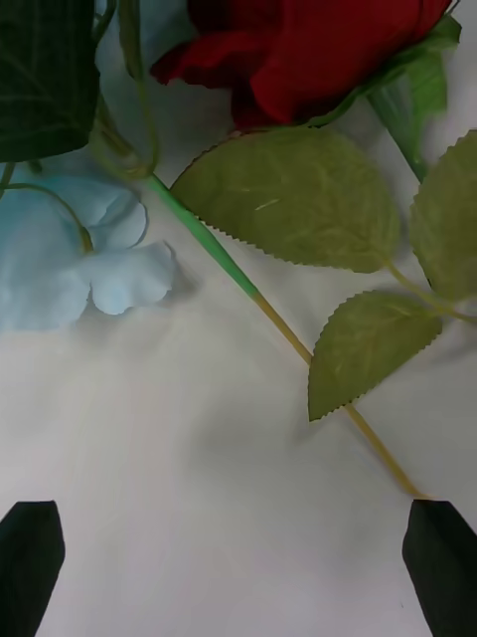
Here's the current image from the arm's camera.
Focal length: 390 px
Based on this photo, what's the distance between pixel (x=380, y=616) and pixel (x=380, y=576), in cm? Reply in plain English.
The distance from pixel (x=380, y=616) to pixel (x=380, y=576) is 1.9 cm.
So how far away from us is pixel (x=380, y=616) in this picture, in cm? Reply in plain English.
Relative to the camera, pixel (x=380, y=616) sits at a depth of 16.8 cm.
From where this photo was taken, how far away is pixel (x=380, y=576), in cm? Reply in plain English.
The depth of pixel (x=380, y=576) is 16.6 cm.
